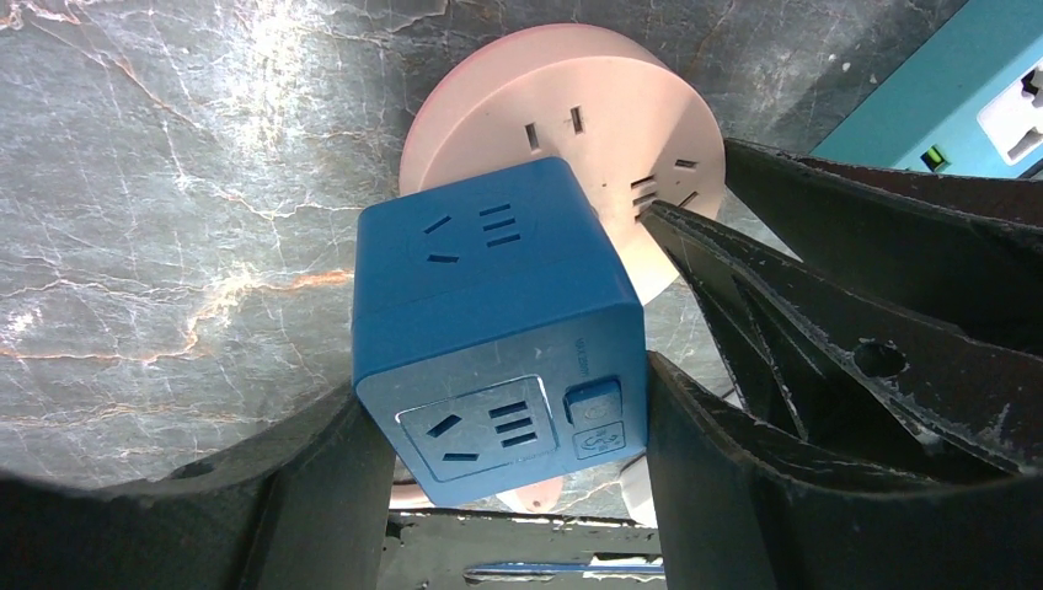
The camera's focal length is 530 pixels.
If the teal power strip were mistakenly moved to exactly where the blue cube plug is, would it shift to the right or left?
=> left
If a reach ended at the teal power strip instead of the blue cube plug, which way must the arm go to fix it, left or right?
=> left
